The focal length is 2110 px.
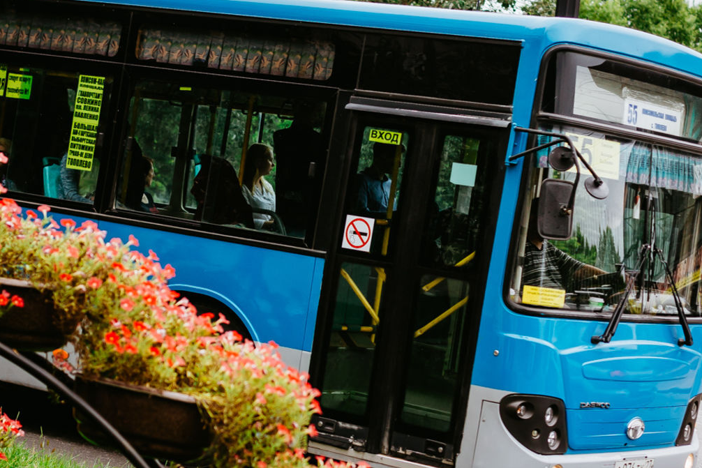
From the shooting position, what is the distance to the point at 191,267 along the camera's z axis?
15087 millimetres

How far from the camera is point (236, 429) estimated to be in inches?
232

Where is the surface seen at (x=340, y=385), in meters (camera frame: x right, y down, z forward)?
(-0.07, 1.01, 14.08)

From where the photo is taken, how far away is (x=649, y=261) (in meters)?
13.9

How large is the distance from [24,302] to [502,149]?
724 centimetres

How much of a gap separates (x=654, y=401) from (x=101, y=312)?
8296 millimetres

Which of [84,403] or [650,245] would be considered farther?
[650,245]

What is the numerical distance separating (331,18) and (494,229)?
2.28 meters

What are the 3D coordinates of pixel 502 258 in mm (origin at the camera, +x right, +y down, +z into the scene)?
(941, 152, 13152)

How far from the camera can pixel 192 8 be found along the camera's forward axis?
15.5 meters

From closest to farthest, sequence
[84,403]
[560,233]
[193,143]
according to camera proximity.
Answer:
[84,403]
[560,233]
[193,143]

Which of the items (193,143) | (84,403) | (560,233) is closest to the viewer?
(84,403)

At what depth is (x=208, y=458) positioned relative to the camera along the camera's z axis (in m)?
6.21

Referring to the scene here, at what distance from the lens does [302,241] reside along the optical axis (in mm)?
14428

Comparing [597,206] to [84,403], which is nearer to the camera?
[84,403]

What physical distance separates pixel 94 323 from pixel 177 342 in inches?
11.2

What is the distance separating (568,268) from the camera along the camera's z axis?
43.7 ft

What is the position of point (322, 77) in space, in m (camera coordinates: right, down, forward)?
(-0.20, -1.08, 14.60)

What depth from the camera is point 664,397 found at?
14.2m

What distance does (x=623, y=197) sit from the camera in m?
13.7

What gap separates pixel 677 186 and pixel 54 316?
8.53 metres

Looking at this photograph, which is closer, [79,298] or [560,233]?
[79,298]

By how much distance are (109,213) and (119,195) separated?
0.15 metres
